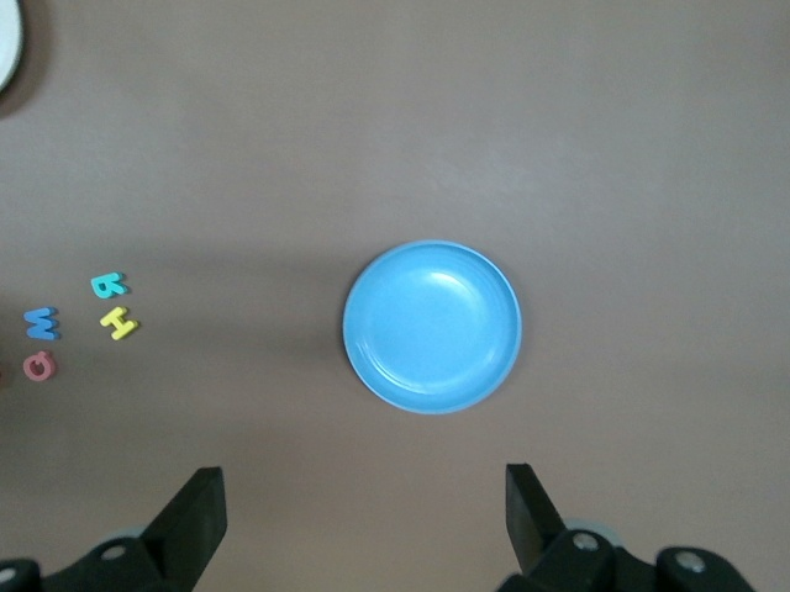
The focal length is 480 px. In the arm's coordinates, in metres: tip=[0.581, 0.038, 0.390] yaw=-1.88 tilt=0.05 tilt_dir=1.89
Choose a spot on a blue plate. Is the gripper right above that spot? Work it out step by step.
Blue plate: at (432, 320)
Spot straight below the gripper: (399, 300)
Error right in the image: about 0.037 m
Error up in the image: about -0.024 m
Image right, in the arm's axes = (cos(yaw), sin(yaw)) = (cos(-1.88), sin(-1.88)) = (-0.304, -0.953)
Image up, in the arm's axes = (-sin(yaw), cos(yaw)) = (0.953, -0.304)
Move = error right * image right + error up * image up = 0.037 * (-0.304, -0.953) + (-0.024) * (0.953, -0.304) = (-0.034, -0.028) m
Goal = tip + move = (0.581, 0.038) + (-0.034, -0.028) = (0.547, 0.010) m
Length of the move = sqrt((-0.034)^2 + (-0.028)^2) = 0.044 m
Lined up (within 0.02 m)? 0.044 >= 0.02, so no
